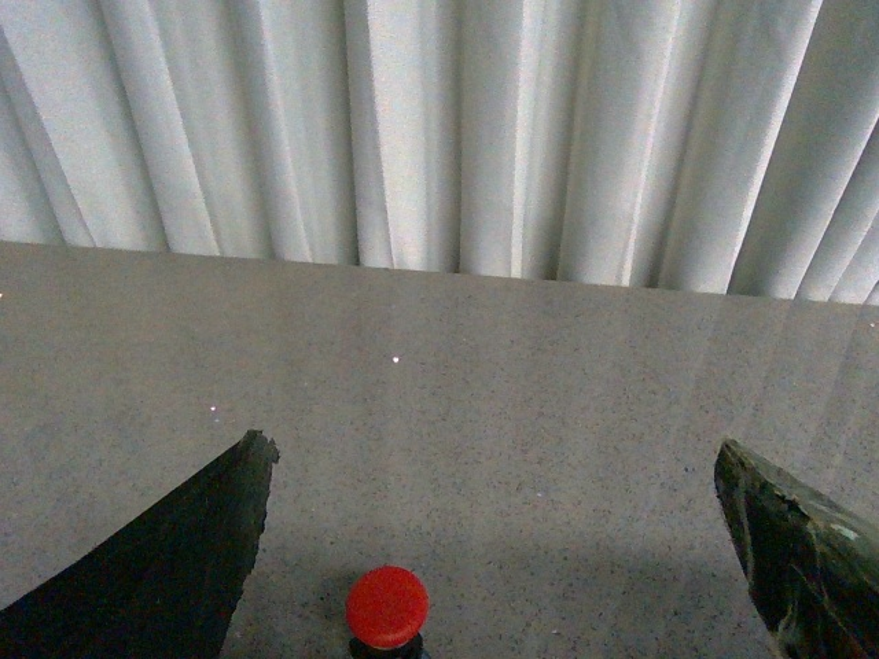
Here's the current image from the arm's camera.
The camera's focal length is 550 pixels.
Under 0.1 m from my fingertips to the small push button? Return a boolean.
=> False
